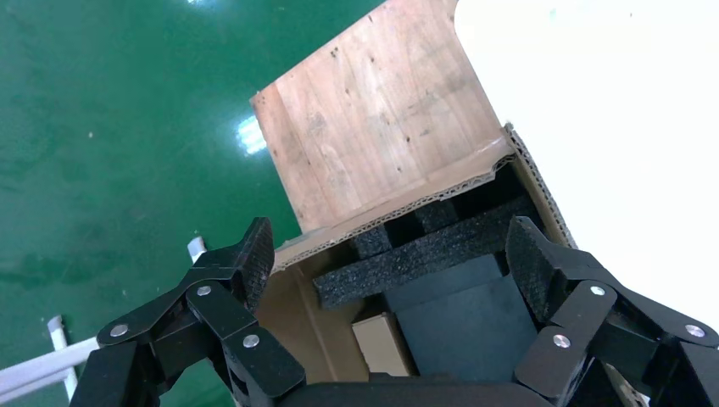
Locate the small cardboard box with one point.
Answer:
[381,342]

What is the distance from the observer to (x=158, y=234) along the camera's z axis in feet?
5.089

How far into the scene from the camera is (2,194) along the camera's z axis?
185.3 cm

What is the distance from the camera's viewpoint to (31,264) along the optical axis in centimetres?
187.0

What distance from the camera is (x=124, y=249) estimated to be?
1634mm

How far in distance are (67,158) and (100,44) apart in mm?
547

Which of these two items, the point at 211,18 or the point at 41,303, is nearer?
the point at 211,18

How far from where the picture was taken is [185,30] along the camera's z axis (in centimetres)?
135.3

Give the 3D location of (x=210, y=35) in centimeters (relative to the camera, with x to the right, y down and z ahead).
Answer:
(-53.9, -62.4, 132.1)

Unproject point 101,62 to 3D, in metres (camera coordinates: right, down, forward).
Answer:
(-1.067, -0.601, 1.504)

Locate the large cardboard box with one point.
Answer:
(408, 204)

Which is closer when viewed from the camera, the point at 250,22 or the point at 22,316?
the point at 250,22

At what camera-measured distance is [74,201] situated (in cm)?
169.2

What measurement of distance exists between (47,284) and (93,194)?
0.630 meters

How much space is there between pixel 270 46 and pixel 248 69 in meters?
0.116

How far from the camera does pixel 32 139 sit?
5.624ft

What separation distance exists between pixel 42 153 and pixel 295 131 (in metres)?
1.373

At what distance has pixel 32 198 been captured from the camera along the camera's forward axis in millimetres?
1785

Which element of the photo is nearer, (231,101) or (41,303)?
(231,101)
